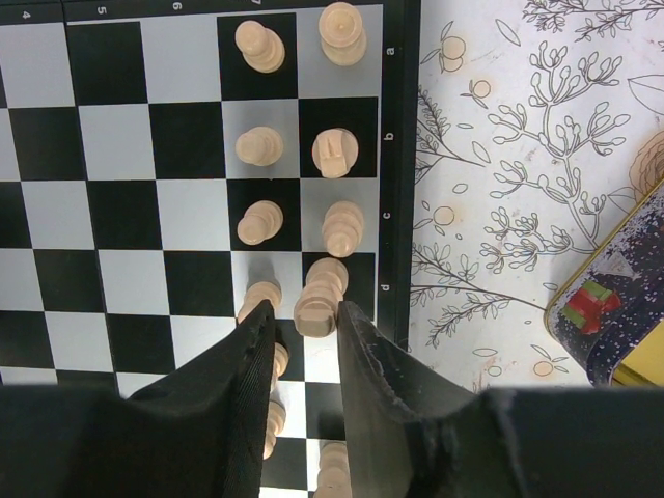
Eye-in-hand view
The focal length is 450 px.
Which is nearer to us in this shot, the point at column 649, row 266 or the point at column 26, row 313?
A. the point at column 649, row 266
B. the point at column 26, row 313
-> A. the point at column 649, row 266
how much further is the point at column 134, row 233 than the point at column 101, row 392 from the cam
A. 4 cm
B. 8 cm
C. 16 cm
-> C. 16 cm
what depth is the point at column 606, row 462 at
A. 5 cm
B. 7 cm
C. 2 cm
D. 3 cm
-> D. 3 cm
I need to know: is the point at column 274, row 370 over 40 cm from the camera?
A. Yes
B. No
-> B. No
